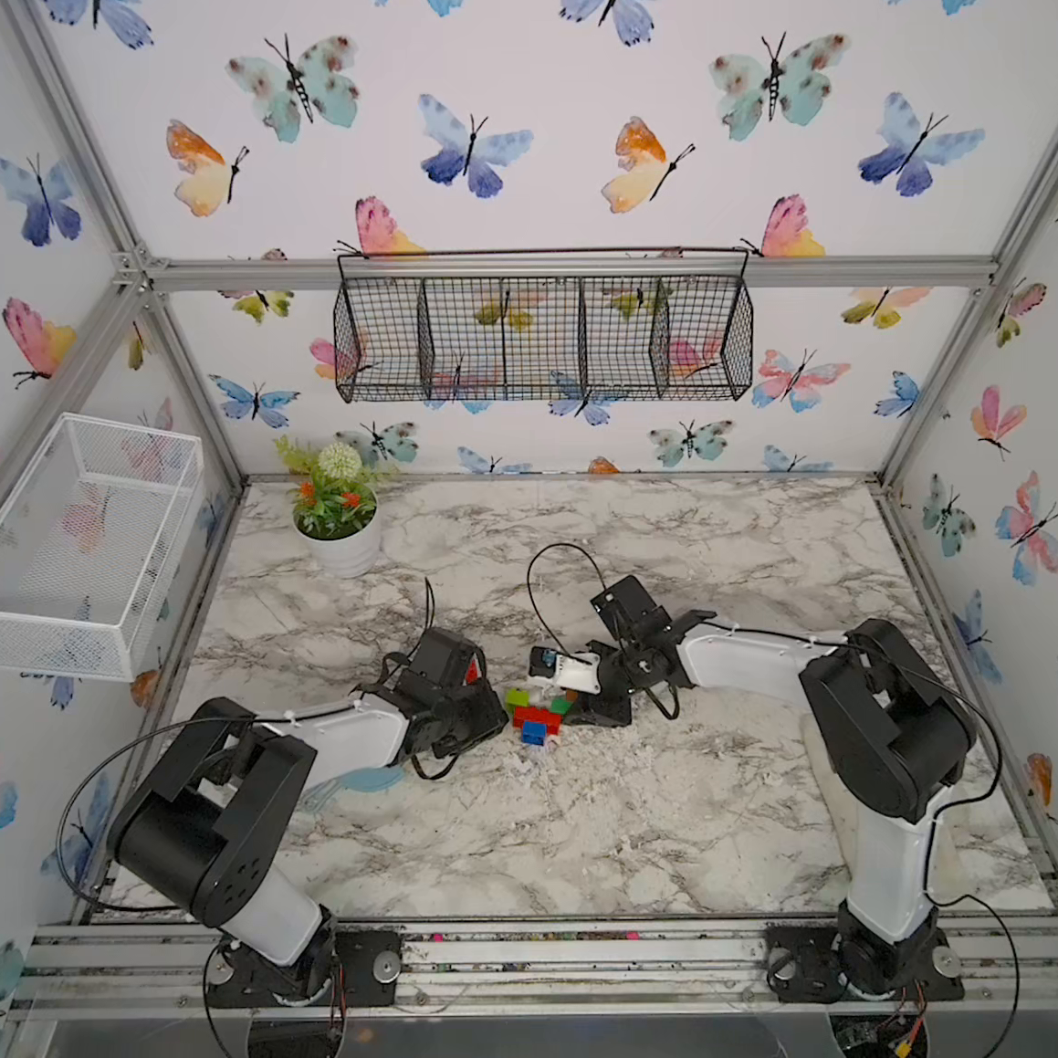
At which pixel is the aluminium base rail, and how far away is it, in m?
(1026, 964), 0.770 m
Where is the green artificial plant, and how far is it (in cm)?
(334, 496), 98.8 cm
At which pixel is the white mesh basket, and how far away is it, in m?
(85, 549), 0.884 m
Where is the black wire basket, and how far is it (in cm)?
(553, 322), 99.0 cm
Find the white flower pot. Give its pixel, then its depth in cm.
(345, 555), 104.6 cm
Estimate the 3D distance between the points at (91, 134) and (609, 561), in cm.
88.8
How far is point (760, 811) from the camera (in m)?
0.866
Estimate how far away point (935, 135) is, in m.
0.843
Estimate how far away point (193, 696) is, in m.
0.990
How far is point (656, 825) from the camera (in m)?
0.855
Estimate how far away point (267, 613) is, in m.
1.058
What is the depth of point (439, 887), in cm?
81.3
